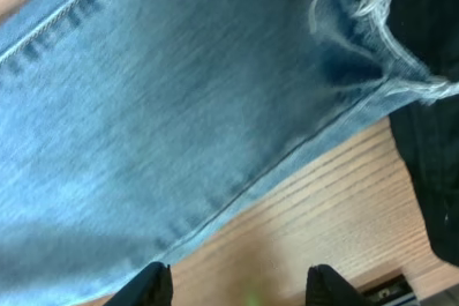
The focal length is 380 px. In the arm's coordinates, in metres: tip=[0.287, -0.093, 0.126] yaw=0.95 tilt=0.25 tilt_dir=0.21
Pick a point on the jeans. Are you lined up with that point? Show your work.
Jeans: pixel (183, 72)
Where the gripper would land: (193, 76)
Error right in the image ≈ -0.005 m
Error up in the image ≈ 0.002 m
Image right, in the arm's axes = (cos(yaw), sin(yaw)) = (cos(0.95), sin(0.95)) = (0.582, 0.813)
Image up, in the arm's axes = (-sin(yaw), cos(yaw)) = (-0.813, 0.582)
Move = error right × image right + error up × image up = -0.005 × (0.582, 0.813) + 0.002 × (-0.813, 0.582) = (-0.005, -0.003) m
Target = tip + move = (0.287, -0.093) + (-0.005, -0.003) = (0.282, -0.096) m
Distance to move = √((-0.005)² + (-0.003)²) = 0.006 m
Lined up (within 0.02 m)? 0.006 < 0.02, so yes
